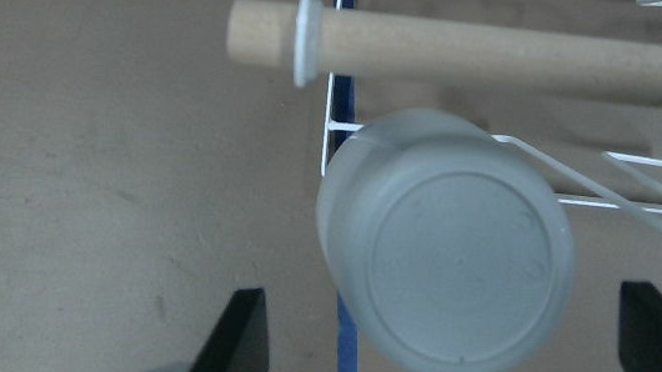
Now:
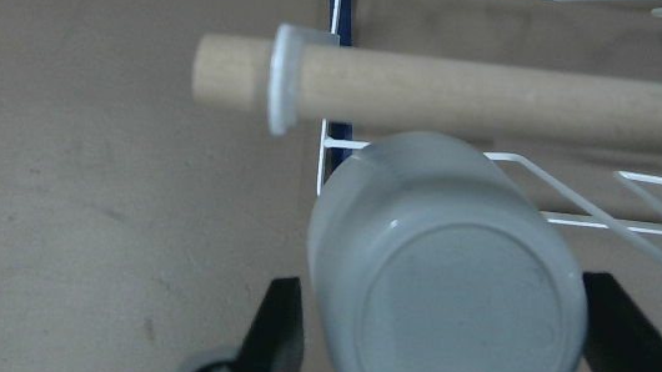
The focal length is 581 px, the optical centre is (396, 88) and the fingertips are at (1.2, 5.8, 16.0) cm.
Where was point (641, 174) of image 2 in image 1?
[628, 154]
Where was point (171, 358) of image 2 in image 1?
[182, 335]
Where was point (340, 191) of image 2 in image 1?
[347, 160]
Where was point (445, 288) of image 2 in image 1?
[445, 230]
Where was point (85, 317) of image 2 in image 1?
[98, 295]
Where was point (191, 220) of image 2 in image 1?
[201, 201]
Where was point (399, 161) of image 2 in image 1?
[401, 128]
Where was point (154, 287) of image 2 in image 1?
[165, 266]
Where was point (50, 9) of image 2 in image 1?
[66, 0]
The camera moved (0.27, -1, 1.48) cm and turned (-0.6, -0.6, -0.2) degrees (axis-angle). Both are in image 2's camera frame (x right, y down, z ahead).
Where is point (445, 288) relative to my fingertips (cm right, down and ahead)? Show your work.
In image 1: (445, 230)
Lens distortion: small
With the camera's turn undone = (445, 230) rotated by (0.6, 0.6, 0.2) degrees = (451, 224)
Disparity in y = 224 - 288 = -64 px
Pixels from centre = 224 - 88 = 136 px
Depth = (focal length * move down - pixels from centre * move ahead) / disparity = (581 * (-1) - 136 * 1.48) / (-64) = (-581 - 201.28) / (-64) = -782.28 / (-64) = 12.2 cm
Right of the camera = (x - centre x) * depth / focal length = (445 - 396) * 12.2 / 581 = 1.0 cm
Down from the camera = (y - centre y) * depth / focal length = (288 - 88) * 12.2 / 581 = 4.2 cm
Offset = (right, down, depth) - fingertips = (1.0, 4.2, 12.2) - (1.2, 5.8, 16.0) = (-0.2, -1.6, -3.8) cm
Would closing now pinch that exact spot? no
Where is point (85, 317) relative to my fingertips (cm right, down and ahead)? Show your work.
In image 1: (98, 295)
Lens distortion: small
With the camera's turn undone = (98, 295) rotated by (0.6, 0.6, 0.2) degrees = (106, 286)
Disparity in y = 286 - 317 = -31 px
Pixels from centre = 286 - 88 = 198 px
Depth = (focal length * move down - pixels from centre * move ahead) / disparity = (581 * (-1) - 198 * 1.48) / (-31) = (-581 - 293.04) / (-31) = -874.04 / (-31) = 28.2 cm
Right of the camera = (x - centre x) * depth / focal length = (85 - 396) * 28.2 / 581 = -15.1 cm
Down from the camera = (y - centre y) * depth / focal length = (317 - 88) * 28.2 / 581 = 11.1 cm
Offset = (right, down, depth) - fingertips = (-15.1, 11.1, 28.2) - (1.2, 5.8, 16.0) = (-16.3, 5.3, 12.2) cm
Would closing now pinch that exact spot? no
